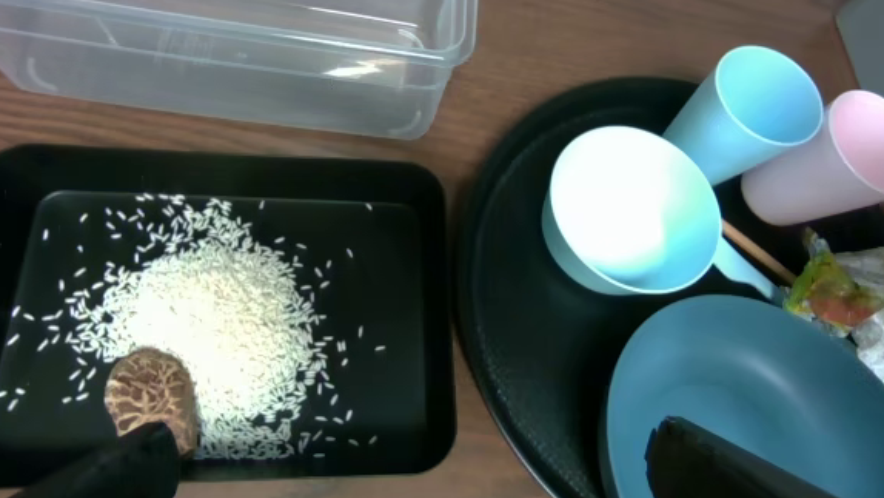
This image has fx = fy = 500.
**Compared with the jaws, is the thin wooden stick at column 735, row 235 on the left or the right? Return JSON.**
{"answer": "right"}

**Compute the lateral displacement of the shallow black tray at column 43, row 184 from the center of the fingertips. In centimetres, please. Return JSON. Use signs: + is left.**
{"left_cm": 23.4}

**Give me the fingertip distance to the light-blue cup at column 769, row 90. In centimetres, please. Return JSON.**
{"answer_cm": 38.6}

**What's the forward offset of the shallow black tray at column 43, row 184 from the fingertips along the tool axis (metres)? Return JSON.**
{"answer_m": 0.233}

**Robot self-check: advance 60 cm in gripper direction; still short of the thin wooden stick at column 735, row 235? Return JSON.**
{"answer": false}

